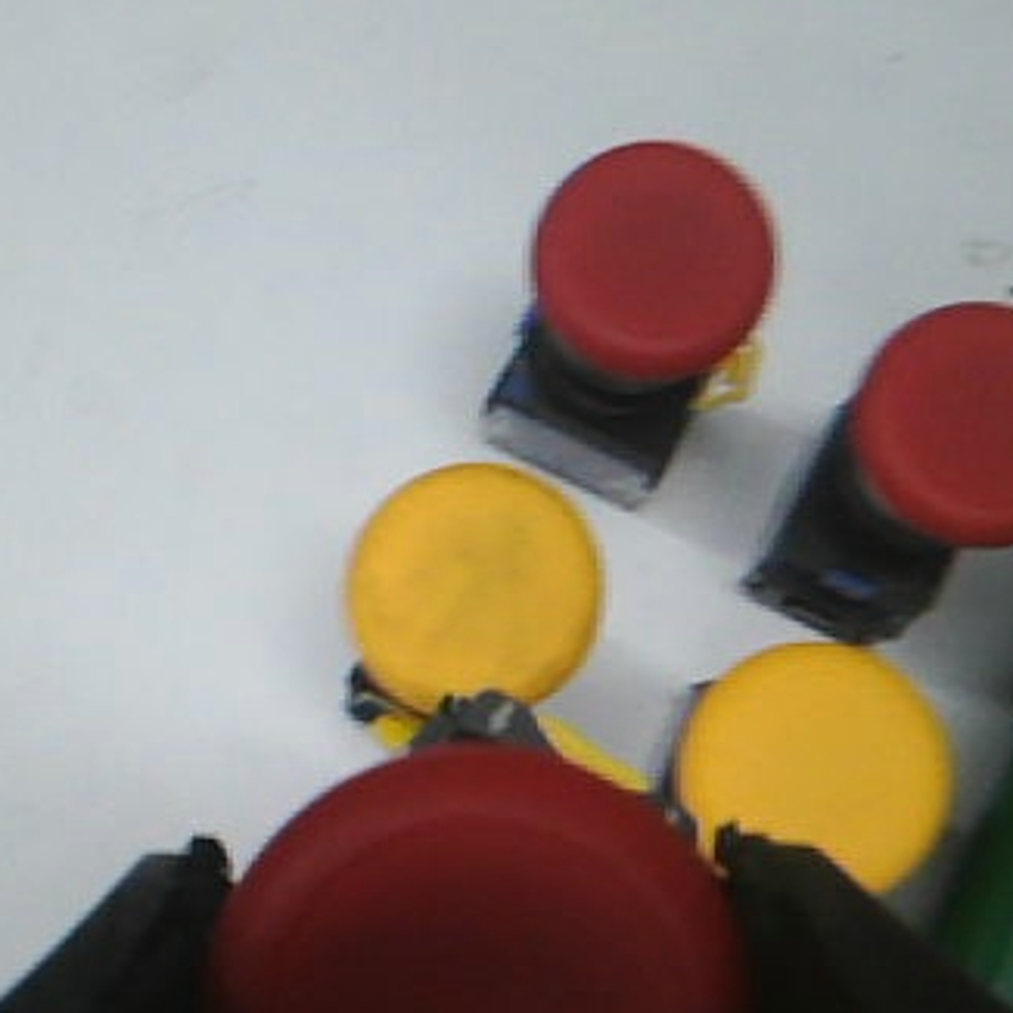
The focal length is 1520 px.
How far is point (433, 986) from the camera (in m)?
0.11
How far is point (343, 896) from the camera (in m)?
0.11
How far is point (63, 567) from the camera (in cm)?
29.5
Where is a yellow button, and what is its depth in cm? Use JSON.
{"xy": [818, 747], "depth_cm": 21.5}
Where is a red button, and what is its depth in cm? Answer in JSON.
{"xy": [480, 995], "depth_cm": 10.6}
